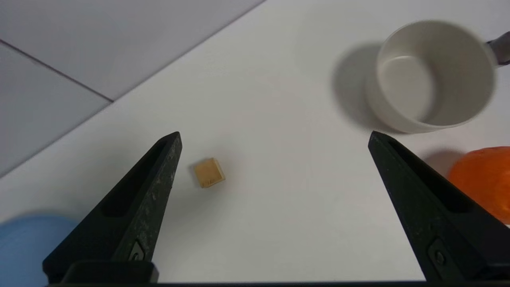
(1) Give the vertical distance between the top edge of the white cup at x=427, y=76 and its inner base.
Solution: 5.8 cm
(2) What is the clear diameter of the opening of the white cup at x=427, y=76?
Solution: 10.3 cm
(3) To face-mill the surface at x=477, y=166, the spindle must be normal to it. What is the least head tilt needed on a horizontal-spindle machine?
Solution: 15°
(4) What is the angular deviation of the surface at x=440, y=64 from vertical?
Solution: 6°
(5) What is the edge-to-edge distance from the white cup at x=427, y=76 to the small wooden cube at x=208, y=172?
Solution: 17.9 cm
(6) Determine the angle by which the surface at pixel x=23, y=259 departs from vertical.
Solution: 85°
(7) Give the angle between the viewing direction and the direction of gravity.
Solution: 12°
